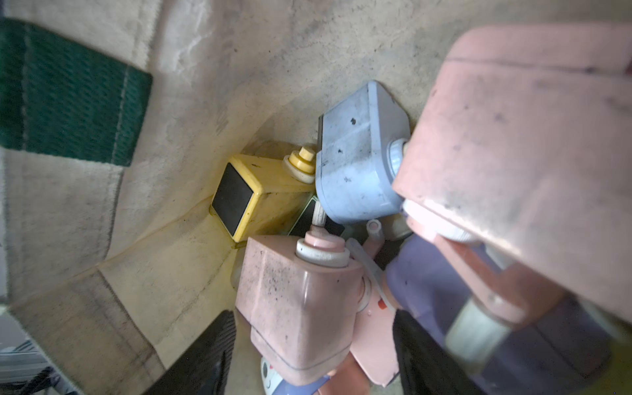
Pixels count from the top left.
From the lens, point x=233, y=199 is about 0.175 m away.
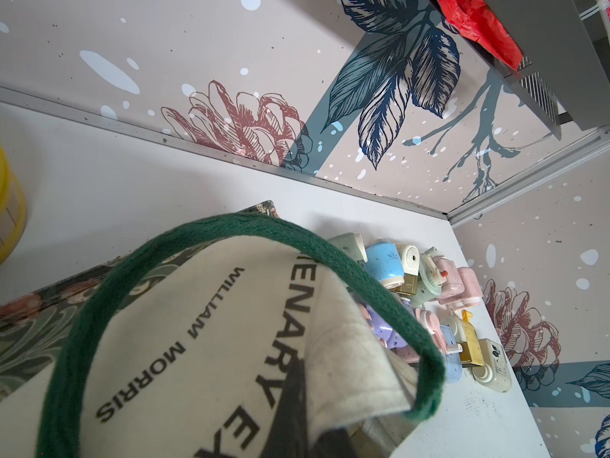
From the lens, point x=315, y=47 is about 0.348 m away.
